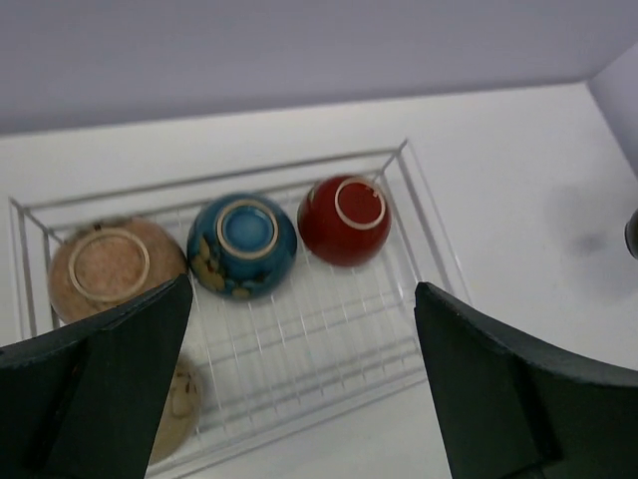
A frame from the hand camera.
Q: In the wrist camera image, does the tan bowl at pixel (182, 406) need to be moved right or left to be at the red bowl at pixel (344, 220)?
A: Right
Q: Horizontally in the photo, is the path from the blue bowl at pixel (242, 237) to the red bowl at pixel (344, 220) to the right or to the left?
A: Right
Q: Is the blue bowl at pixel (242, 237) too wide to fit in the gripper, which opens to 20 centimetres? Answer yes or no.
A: No
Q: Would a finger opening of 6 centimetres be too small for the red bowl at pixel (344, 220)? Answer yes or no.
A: Yes
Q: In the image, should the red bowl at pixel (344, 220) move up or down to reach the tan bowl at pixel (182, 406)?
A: Down
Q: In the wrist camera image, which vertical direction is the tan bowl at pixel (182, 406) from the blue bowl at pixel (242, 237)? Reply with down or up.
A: Down
